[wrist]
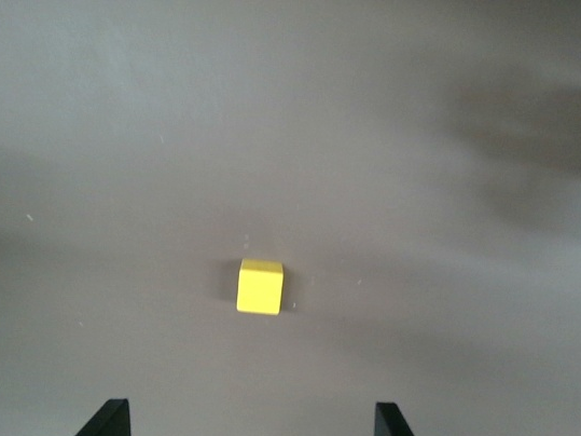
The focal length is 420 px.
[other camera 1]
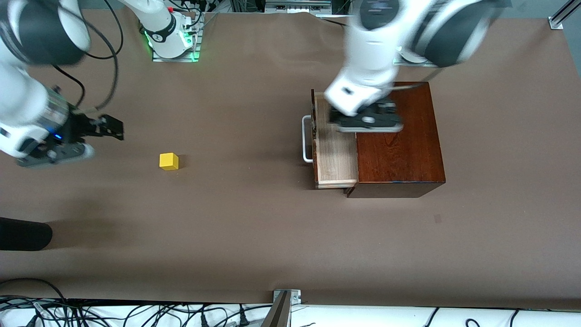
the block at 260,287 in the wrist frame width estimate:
52 millimeters
